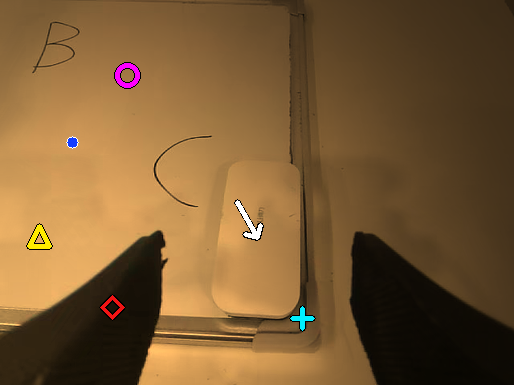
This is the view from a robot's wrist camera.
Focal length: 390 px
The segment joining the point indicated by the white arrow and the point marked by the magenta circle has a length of 25.9 centimeters.
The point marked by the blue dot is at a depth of 37.9 centimeters.
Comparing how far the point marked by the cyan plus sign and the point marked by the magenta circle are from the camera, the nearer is the point marked by the cyan plus sign.
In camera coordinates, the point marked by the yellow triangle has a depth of 32.2 centimeters.
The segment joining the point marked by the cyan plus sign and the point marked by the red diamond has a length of 21.9 centimeters.
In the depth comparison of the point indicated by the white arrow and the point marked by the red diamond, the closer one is the point marked by the red diamond.
